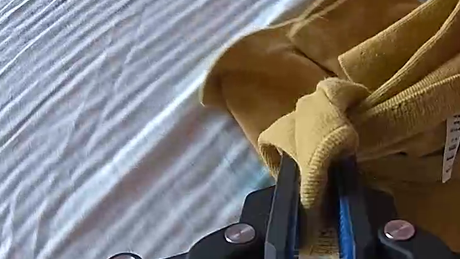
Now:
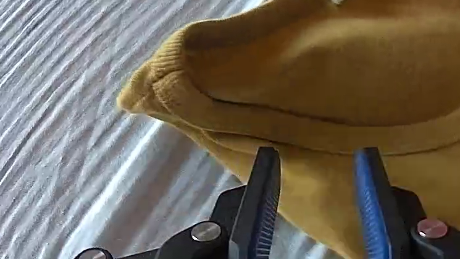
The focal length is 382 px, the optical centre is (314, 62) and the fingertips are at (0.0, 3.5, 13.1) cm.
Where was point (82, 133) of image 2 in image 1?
[97, 104]
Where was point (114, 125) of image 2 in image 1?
[127, 102]
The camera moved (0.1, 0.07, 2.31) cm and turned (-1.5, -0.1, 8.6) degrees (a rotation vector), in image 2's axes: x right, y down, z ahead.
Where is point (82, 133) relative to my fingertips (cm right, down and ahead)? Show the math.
Match in image 1: (97, 104)
Lens distortion: too large to triangulate
Depth by eye: about 16.1 cm
Right of the camera: about -11.5 cm
Down from the camera: about 3.5 cm
Offset = (right, down, depth) - fingertips = (-11.5, 3.5, 16.1) - (0.0, 3.5, 13.1) = (-11.5, 0.0, 3.0) cm
Between the fingers? no
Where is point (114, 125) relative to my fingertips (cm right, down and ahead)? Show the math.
Match in image 1: (127, 102)
Lens distortion: too large to triangulate
Depth by eye: about 16.7 cm
Right of the camera: about -9.8 cm
Down from the camera: about 3.1 cm
Offset = (right, down, depth) - fingertips = (-9.8, 3.1, 16.7) - (0.0, 3.5, 13.1) = (-9.8, -0.4, 3.6) cm
Between the fingers? no
